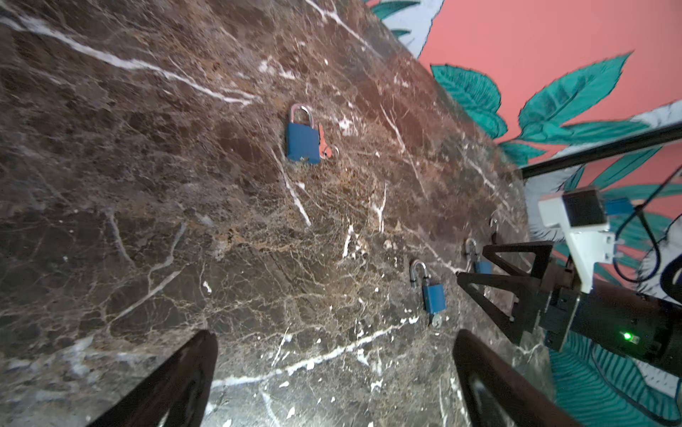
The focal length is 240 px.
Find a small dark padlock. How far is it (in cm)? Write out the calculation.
Pixel: (302, 135)
Edges: (285, 134), (318, 133)
Span in the image = √((318 − 285)² + (134 − 133)²) = 33 px
Real span ≈ 3.8 cm
Distance = focal length × real span ÷ span in the image = 240 × 3.8 ÷ 33 = 27.6 cm
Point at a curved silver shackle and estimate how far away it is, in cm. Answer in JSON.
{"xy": [297, 105], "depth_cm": 26.5}
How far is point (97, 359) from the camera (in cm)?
14.7
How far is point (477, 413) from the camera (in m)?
0.082
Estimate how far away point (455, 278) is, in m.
0.412
